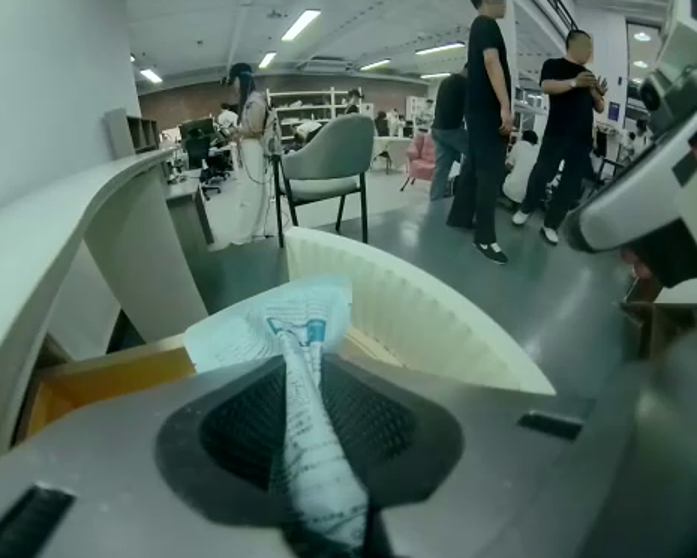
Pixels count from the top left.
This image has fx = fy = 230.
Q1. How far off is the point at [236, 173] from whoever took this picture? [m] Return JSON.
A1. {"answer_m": 3.840}

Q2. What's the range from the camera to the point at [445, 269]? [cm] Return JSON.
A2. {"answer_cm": 133.3}

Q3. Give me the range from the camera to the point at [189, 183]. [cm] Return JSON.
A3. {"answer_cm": 127.2}

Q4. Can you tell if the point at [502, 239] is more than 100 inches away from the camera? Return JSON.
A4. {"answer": false}

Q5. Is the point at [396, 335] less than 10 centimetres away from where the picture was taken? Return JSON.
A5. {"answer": false}

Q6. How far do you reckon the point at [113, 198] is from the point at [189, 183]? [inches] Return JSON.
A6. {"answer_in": 46.8}

